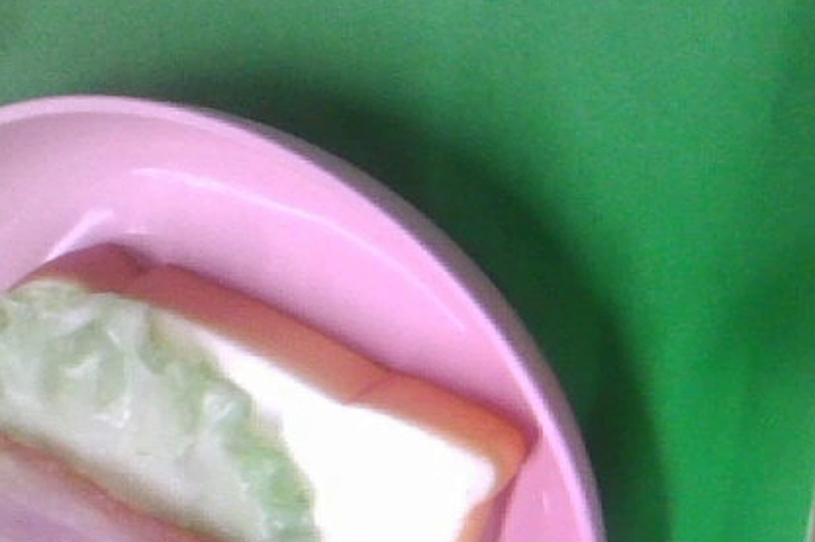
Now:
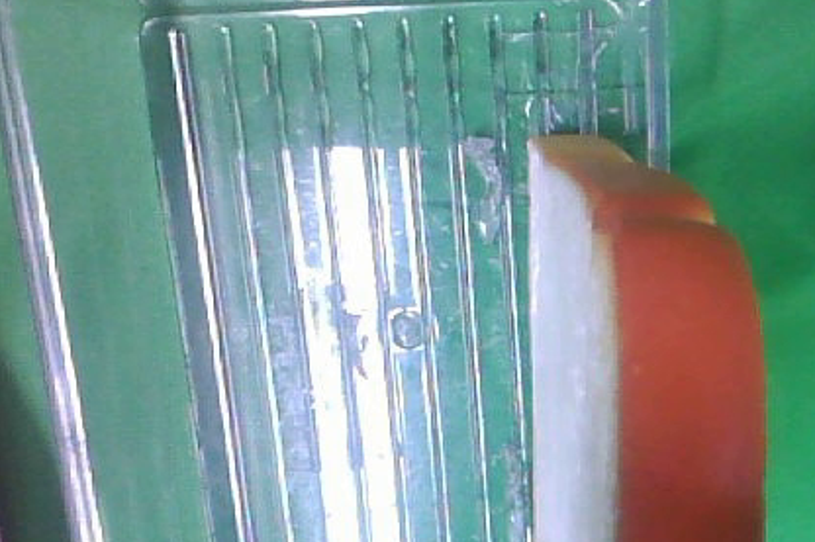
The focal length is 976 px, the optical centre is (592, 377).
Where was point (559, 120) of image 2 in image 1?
out of view
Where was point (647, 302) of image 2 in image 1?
out of view
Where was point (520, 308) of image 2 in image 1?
out of view
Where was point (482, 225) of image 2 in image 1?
out of view
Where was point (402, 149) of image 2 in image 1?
out of view
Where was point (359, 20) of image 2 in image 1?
out of view
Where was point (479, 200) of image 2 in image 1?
out of view
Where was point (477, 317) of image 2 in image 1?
out of view
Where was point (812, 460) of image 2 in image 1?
out of view
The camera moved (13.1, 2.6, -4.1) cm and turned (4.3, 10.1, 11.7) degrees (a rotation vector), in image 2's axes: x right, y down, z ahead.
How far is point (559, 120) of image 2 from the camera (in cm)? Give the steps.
Match in image 1: out of view, so can't triangulate
Depth ≈ 24.4 cm
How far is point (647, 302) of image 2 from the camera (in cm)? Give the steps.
Match in image 1: out of view, so can't triangulate
Depth ≈ 12.5 cm
